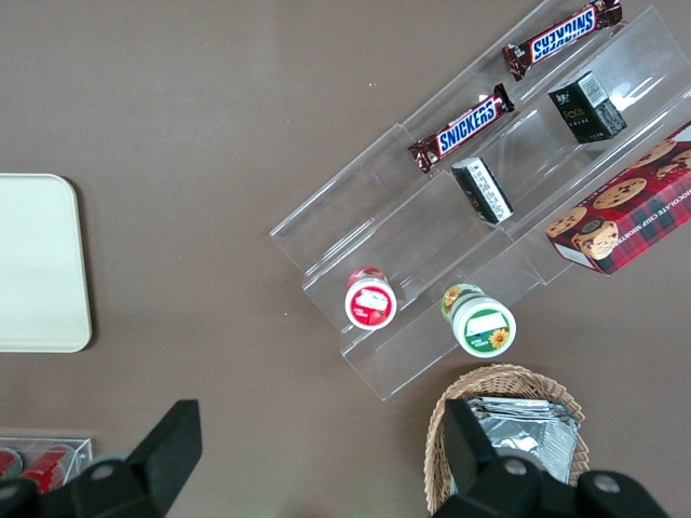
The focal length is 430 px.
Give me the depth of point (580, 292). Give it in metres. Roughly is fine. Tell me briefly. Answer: Relative to the camera, point (580, 292) sits at a depth of 0.62 metres.
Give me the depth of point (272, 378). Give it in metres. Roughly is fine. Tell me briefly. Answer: Relative to the camera, point (272, 378) sits at a depth of 0.64 metres.
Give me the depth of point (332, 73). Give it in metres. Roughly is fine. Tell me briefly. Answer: Relative to the camera, point (332, 73) sits at a depth of 0.56 metres.
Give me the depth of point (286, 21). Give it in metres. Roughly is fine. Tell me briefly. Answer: Relative to the camera, point (286, 21) sits at a depth of 0.54 metres.
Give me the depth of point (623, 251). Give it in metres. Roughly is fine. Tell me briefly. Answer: Relative to the camera, point (623, 251) sits at a depth of 0.36 metres.
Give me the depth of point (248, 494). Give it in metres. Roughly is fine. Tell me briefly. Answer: Relative to the camera, point (248, 494) sits at a depth of 0.67 metres.
